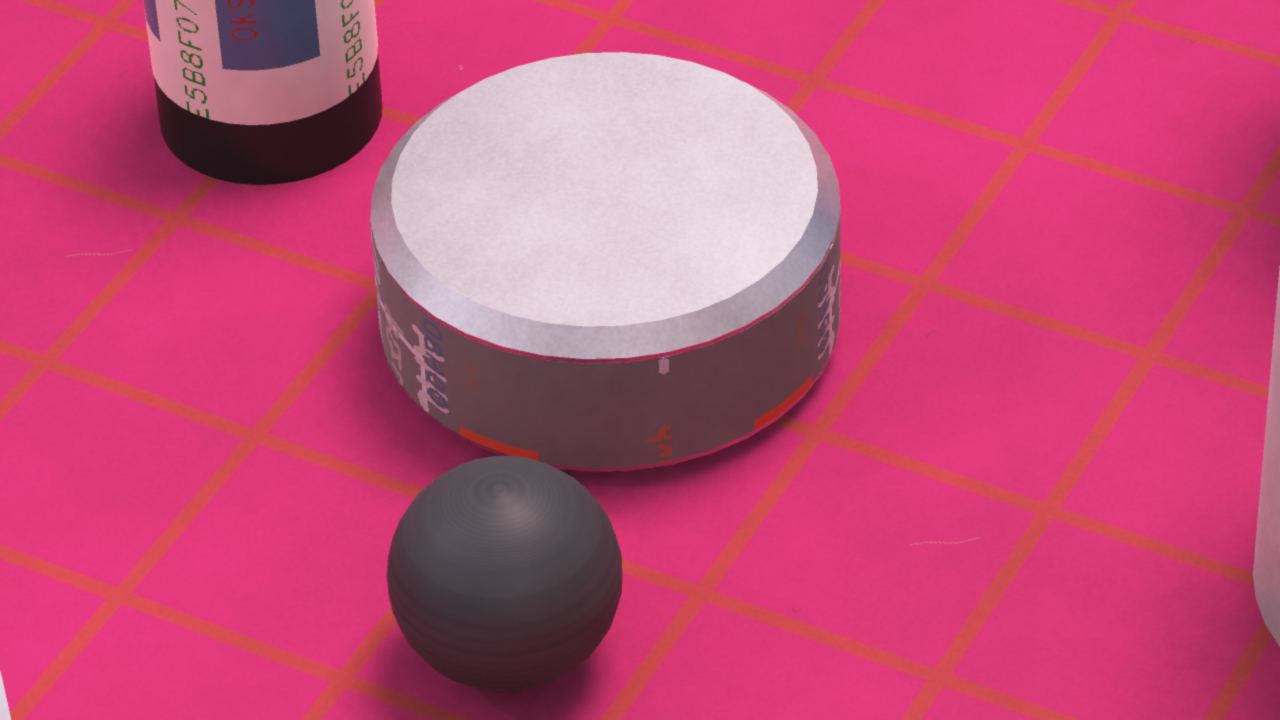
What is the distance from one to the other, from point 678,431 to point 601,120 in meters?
0.065

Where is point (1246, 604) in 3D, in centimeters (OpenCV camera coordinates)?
(10.5, 4.2, 78.2)

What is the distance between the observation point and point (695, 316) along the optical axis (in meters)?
0.789

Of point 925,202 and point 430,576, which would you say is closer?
point 430,576

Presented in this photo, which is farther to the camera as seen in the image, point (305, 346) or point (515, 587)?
point (305, 346)

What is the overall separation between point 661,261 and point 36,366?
0.402 feet

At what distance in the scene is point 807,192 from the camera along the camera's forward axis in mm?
812

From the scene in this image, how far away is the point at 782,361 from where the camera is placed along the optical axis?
80.6cm

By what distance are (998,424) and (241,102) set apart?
15.9 cm

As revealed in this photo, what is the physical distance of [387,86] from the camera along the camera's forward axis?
89.5 cm

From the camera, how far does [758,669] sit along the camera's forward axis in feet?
2.538

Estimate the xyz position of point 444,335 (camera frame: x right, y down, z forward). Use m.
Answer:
(-0.034, -0.004, 0.798)

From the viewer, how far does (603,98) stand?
834 millimetres

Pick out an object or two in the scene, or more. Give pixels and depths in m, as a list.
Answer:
- can (607, 261): 0.800 m

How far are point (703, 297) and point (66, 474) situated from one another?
0.121 metres

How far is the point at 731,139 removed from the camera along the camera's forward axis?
824mm

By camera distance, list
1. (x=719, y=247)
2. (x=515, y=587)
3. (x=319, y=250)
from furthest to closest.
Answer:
(x=319, y=250) > (x=719, y=247) > (x=515, y=587)

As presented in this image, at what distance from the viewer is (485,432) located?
0.807 m
